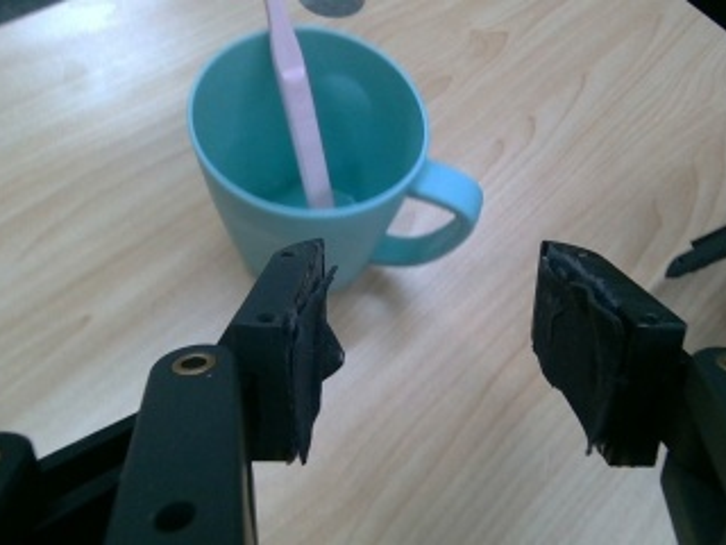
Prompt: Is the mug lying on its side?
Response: No, it's upright.

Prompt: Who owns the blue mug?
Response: The photo can't show who owns it.

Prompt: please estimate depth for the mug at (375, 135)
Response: 23.1 centimetres

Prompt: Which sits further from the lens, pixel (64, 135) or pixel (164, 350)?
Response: pixel (64, 135)

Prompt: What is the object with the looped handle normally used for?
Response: Holding drinks

